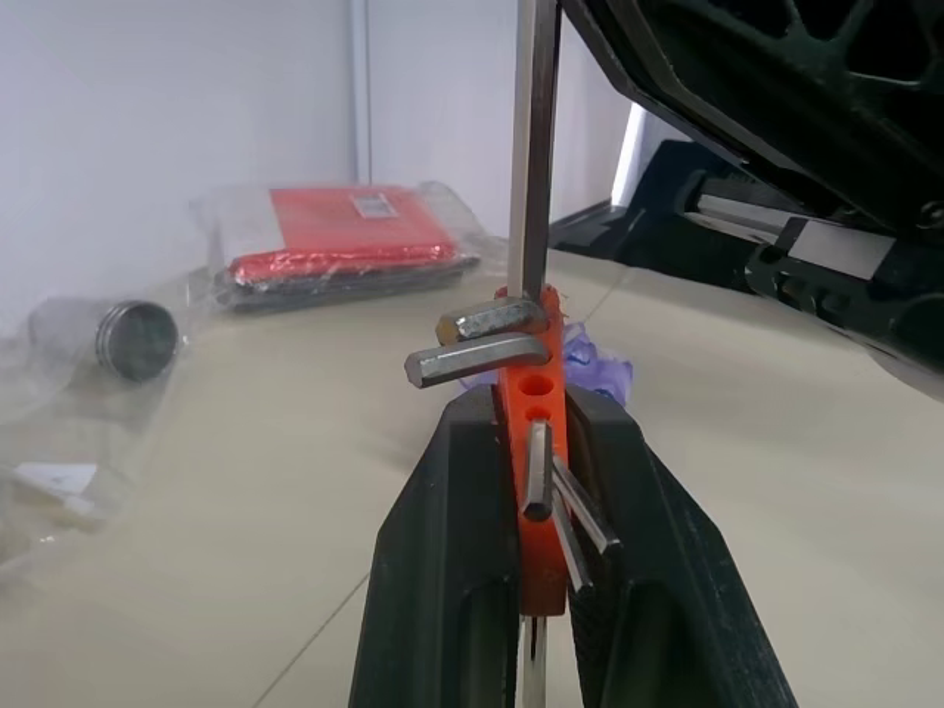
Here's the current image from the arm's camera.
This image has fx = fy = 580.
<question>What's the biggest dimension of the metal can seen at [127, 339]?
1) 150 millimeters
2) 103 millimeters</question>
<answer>2</answer>
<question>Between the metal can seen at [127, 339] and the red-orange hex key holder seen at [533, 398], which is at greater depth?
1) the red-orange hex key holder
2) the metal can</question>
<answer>2</answer>
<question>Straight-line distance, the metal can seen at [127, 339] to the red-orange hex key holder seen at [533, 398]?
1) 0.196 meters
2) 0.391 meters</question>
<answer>2</answer>
